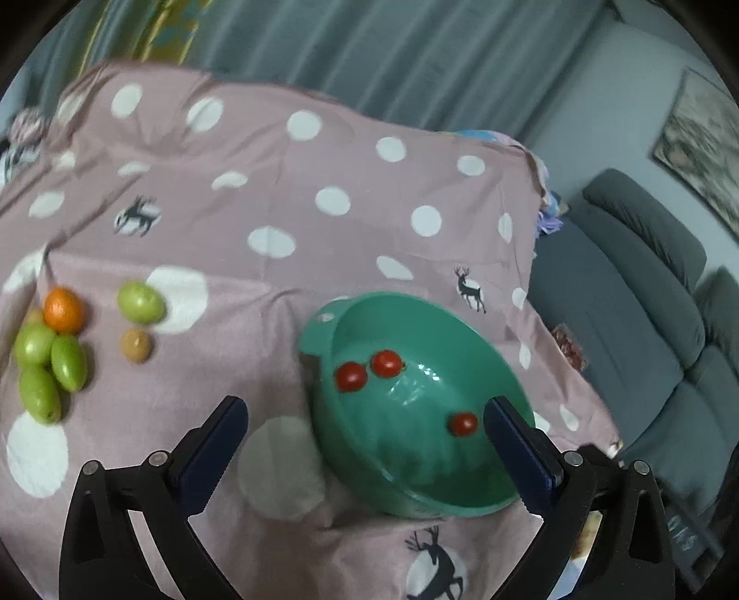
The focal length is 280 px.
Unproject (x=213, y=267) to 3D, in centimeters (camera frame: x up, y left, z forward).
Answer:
(5.3, 17.0, 28.1)

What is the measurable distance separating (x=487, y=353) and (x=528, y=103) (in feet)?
4.473

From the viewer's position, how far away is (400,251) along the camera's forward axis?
520mm

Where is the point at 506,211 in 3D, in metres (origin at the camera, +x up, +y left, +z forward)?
(0.240, -0.322, 0.568)

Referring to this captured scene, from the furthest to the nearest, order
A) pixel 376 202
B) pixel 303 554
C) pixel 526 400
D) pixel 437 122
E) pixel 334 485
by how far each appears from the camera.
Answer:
pixel 437 122, pixel 376 202, pixel 526 400, pixel 334 485, pixel 303 554

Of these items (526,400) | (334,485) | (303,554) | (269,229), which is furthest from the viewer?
(269,229)

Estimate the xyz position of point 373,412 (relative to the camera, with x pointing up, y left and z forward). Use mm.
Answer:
(-89, -6, 251)

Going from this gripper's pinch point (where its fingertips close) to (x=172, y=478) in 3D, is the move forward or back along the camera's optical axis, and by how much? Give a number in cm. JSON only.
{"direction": "back", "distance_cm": 7.7}

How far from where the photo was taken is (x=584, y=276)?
0.614 metres

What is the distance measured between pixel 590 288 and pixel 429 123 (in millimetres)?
829

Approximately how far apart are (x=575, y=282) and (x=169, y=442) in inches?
33.62

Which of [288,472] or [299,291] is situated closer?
[288,472]

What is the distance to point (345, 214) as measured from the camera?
1.666 ft

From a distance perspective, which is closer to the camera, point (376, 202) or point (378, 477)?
point (378, 477)

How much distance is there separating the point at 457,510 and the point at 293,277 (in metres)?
0.296

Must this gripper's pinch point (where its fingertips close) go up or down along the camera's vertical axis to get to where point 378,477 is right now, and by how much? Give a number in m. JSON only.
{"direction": "down", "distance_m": 0.050}

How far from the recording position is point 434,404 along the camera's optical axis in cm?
28.9

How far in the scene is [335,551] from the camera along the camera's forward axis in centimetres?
11.8

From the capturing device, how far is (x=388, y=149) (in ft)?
1.787

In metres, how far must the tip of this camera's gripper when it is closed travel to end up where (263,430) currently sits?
0.094

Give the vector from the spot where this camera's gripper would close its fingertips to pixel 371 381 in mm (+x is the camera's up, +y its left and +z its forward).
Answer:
(-30, -4, 142)

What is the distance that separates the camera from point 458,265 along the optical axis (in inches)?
22.75

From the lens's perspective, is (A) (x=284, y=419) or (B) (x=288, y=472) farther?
(A) (x=284, y=419)

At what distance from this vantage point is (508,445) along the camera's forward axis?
0.271ft

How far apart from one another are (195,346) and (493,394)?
29.0 centimetres

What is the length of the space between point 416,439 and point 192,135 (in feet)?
1.952

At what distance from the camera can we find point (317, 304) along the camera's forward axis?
0.290 meters
